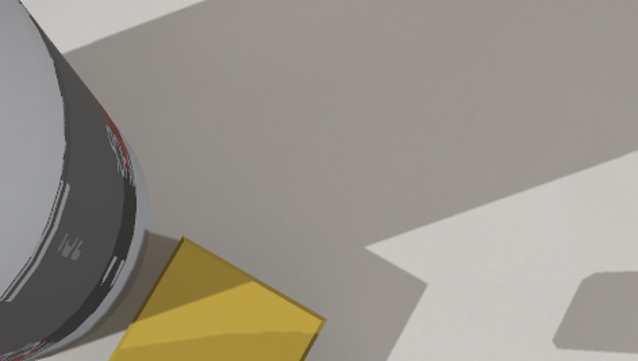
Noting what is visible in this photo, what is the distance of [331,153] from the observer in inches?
5.87

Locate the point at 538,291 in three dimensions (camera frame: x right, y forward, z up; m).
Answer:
(0.032, 0.147, -0.016)

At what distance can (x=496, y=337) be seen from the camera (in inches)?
5.74

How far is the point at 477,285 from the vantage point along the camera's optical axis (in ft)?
0.482

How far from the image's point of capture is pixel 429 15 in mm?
153

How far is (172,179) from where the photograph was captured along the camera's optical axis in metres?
0.148

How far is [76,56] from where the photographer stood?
0.492 ft

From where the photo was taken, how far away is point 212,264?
0.440 ft

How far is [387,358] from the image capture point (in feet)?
0.475

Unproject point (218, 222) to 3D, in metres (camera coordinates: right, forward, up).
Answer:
(-0.015, 0.147, -0.006)

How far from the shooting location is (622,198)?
0.150 meters
